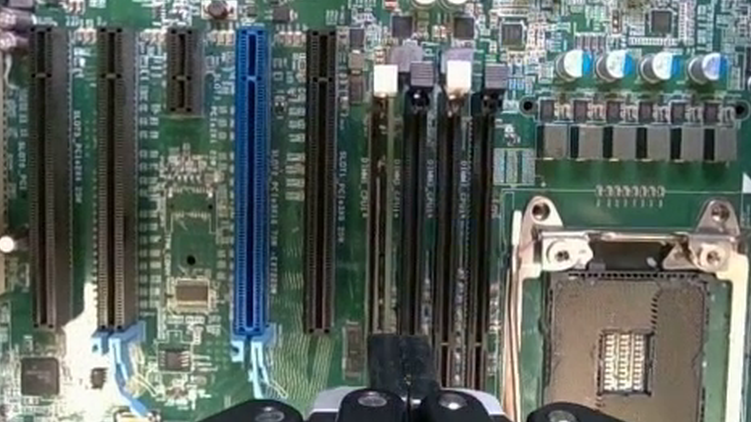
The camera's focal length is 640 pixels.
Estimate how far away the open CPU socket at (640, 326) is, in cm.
20.4
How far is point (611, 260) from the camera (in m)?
0.194
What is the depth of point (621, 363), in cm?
19.6
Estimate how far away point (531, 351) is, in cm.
19.6
